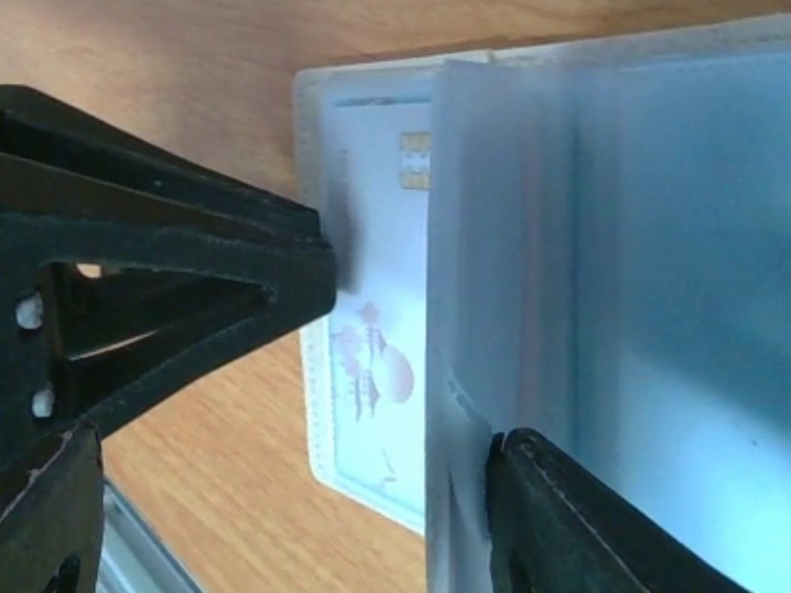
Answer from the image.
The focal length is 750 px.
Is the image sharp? No, somewhat blurry
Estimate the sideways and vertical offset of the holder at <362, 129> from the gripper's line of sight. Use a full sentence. Pointing the fingers straight at the holder at <362, 129> calls for a shift of 0.015 meters right and 0.013 meters up.
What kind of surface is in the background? It is a brown surface with a wood-grain look.
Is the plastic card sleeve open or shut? It is open, with its middle fold standing up.
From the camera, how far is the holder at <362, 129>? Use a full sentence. The estimated depth of the holder at <362, 129> from the camera is 0.168 meters.
